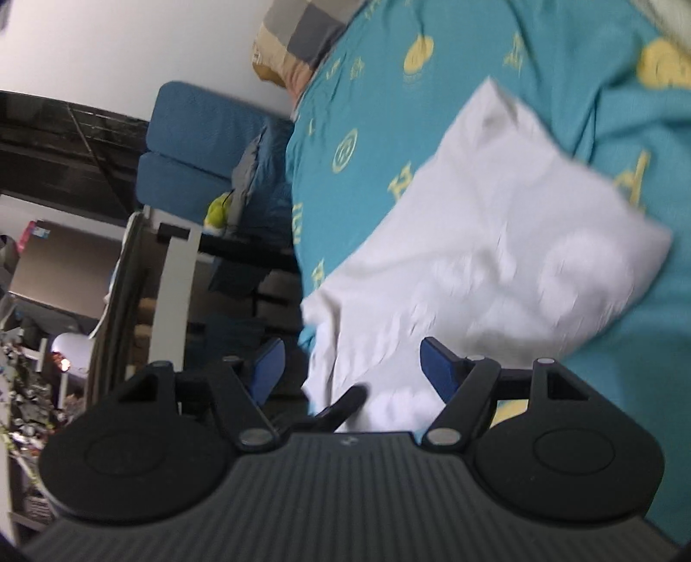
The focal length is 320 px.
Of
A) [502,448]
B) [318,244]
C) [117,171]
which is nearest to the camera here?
[502,448]

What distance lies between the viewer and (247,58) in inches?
41.22

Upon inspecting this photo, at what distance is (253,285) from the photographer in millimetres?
1435

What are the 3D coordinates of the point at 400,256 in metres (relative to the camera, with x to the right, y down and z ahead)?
(0.045, -0.011, 0.290)

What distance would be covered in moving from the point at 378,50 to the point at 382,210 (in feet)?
1.176

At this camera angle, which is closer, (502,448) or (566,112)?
(502,448)

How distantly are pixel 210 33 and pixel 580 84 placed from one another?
1309mm

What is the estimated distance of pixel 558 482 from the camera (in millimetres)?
37

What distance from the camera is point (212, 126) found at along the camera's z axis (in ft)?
4.003

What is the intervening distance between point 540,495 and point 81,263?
7.763ft

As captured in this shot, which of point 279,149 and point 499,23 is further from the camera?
point 279,149

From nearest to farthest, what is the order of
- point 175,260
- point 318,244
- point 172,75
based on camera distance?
point 318,244
point 175,260
point 172,75

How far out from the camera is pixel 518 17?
0.822 ft

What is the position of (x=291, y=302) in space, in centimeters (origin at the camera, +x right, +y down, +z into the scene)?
(-30.5, 17.3, 161.2)

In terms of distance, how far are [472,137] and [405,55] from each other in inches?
11.86

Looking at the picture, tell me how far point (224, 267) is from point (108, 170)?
1054 mm

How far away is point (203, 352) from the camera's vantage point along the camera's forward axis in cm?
114.6

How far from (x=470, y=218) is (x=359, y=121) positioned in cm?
36.1

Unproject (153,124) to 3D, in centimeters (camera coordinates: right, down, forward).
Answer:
(-89.3, -64.8, 114.5)

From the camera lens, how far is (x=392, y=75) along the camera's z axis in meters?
0.445

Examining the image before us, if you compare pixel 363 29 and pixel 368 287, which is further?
pixel 363 29

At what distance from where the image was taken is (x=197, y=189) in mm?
1395

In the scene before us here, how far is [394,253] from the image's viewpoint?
30.1cm
